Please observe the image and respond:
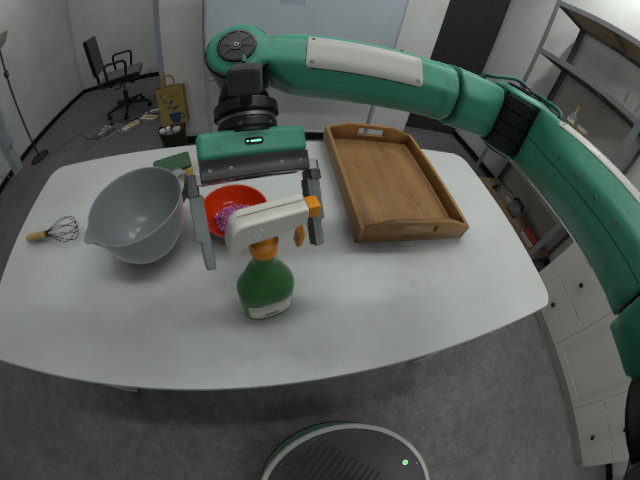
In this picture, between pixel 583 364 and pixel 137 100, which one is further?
pixel 137 100

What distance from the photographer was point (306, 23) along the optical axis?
3.633 feet

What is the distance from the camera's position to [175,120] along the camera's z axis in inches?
60.18

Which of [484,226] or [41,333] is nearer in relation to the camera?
[41,333]

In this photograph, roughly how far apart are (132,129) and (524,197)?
3665 millimetres

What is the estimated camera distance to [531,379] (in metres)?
1.069

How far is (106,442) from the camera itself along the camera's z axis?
62.6cm

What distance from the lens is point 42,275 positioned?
34.0 cm

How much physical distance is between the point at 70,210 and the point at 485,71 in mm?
3245

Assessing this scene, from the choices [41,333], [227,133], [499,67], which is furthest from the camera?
[499,67]

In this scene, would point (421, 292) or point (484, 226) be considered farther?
point (484, 226)

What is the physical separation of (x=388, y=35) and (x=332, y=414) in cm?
200.2

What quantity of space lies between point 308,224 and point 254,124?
128 millimetres

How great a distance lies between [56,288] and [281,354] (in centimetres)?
48.4

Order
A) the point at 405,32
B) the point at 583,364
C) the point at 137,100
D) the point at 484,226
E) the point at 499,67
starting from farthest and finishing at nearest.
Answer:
the point at 137,100 → the point at 499,67 → the point at 405,32 → the point at 583,364 → the point at 484,226

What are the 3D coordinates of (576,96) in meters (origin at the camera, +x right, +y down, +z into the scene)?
(1.952, -1.092, 1.098)

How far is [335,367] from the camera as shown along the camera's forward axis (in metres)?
0.370

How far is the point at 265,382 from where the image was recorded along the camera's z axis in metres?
0.341

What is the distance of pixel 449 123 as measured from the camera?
28.8 centimetres

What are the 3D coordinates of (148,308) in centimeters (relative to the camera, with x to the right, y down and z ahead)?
(-29.0, 11.6, 37.0)

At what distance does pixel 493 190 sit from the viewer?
1.941 m

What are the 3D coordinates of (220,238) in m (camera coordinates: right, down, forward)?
(-0.189, -0.003, 0.478)

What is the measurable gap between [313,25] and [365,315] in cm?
149.2
